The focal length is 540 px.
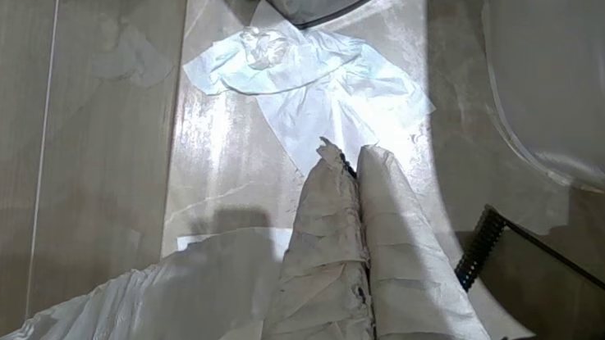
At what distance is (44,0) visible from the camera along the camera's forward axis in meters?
0.312

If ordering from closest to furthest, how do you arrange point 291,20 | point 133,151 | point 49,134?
1. point 49,134
2. point 133,151
3. point 291,20

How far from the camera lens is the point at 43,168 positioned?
1.066 ft

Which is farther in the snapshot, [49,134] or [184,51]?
[184,51]

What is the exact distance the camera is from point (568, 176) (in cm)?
61.2

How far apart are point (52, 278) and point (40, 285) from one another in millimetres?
14

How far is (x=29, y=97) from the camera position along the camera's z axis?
0.997 ft

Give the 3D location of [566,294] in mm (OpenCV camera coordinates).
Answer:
(304, 144, 604)

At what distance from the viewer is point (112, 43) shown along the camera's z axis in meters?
0.417

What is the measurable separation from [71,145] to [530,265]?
1.676ft

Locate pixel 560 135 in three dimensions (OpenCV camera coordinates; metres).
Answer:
(0.259, -0.034, 0.536)

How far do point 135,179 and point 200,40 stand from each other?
198 mm

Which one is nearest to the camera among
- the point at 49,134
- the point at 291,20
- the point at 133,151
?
the point at 49,134

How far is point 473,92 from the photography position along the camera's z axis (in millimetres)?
628

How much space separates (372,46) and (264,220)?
0.237 m

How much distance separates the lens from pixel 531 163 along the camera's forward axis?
62.8cm

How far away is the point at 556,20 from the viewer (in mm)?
489

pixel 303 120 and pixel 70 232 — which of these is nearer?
pixel 70 232

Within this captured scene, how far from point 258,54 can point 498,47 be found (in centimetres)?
27.0

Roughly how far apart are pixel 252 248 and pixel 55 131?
273mm

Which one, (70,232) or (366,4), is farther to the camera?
(366,4)

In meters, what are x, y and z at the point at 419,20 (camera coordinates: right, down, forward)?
(0.136, -0.173, 0.630)

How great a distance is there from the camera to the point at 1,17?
273mm
